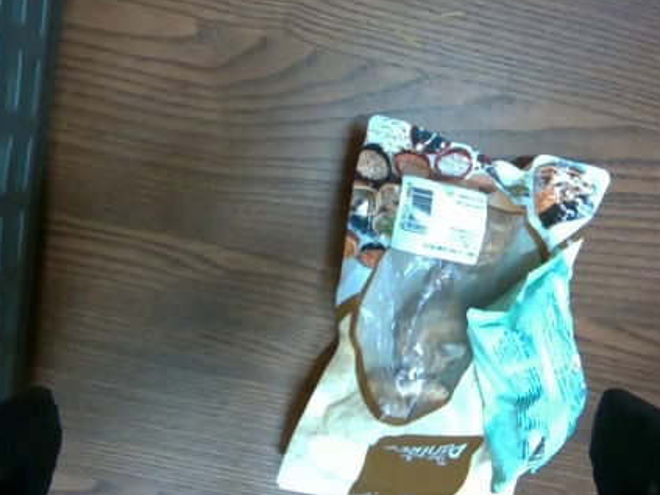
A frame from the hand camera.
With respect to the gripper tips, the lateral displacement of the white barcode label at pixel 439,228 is 6.5 centimeters to the right.
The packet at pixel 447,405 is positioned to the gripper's right.
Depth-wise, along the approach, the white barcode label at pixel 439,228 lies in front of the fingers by 17.8 centimeters.
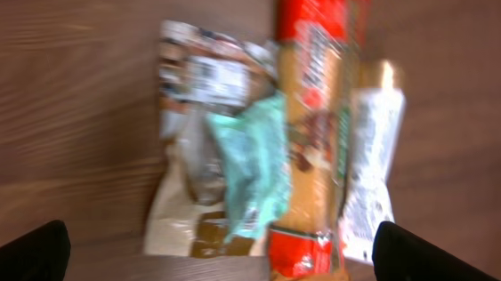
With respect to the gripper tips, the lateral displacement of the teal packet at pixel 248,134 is 2.7 centimeters to the right.
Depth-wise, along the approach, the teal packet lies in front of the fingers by 15.5 centimeters.
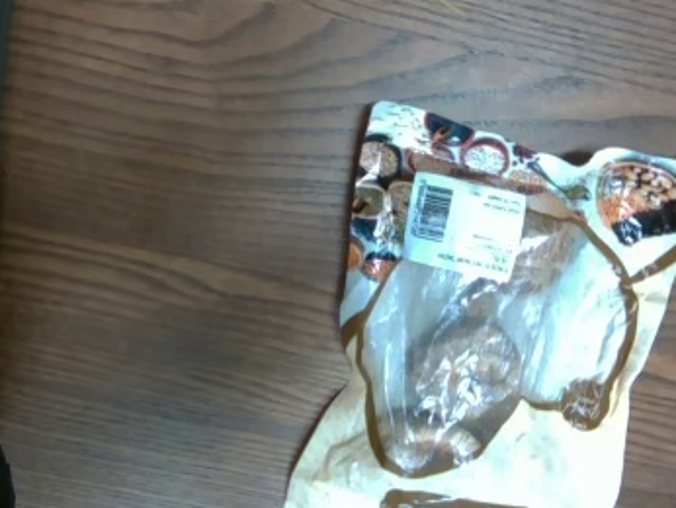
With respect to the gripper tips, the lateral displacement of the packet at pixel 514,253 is 7.8 centimeters to the right.
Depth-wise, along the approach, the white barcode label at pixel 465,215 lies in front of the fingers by 18.3 centimeters.
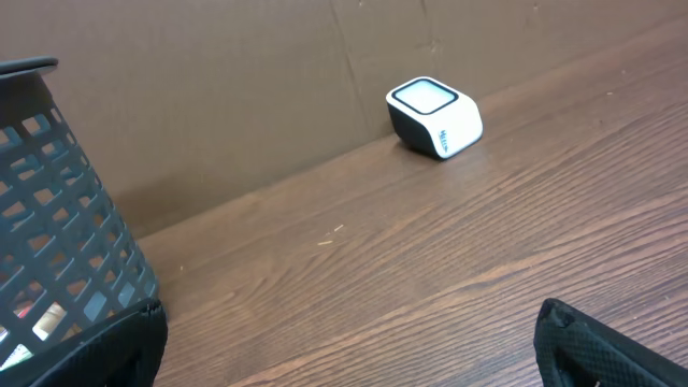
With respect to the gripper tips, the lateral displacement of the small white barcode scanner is 12.2 centimeters to the right.
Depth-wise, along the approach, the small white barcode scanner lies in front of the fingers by 41.6 centimeters.
